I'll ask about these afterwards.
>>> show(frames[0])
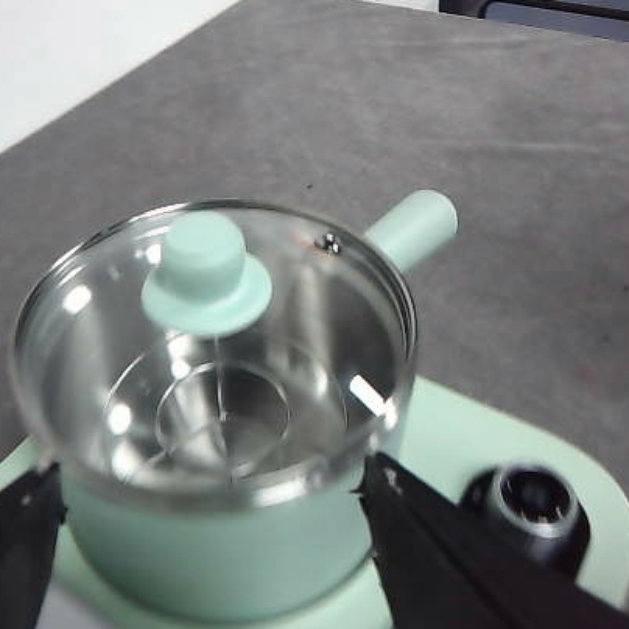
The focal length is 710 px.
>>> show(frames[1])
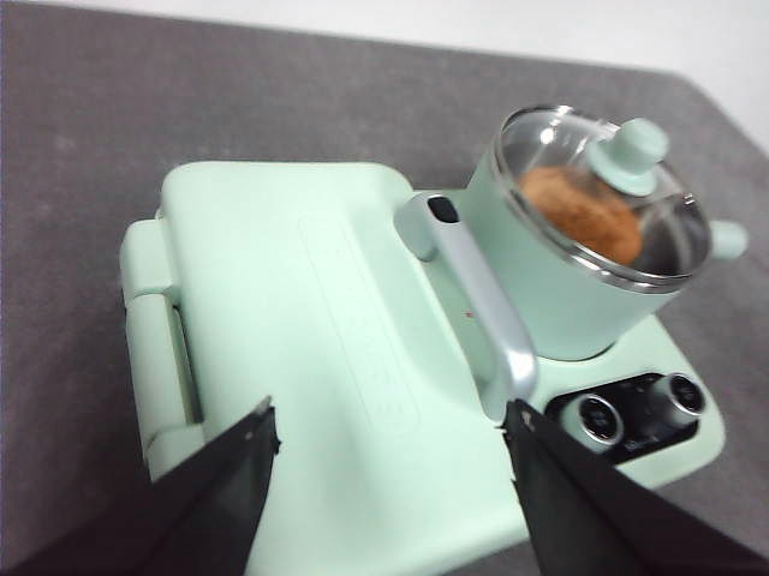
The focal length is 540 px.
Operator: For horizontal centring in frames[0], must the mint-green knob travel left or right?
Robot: Right
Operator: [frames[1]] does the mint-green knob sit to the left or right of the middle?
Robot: Right
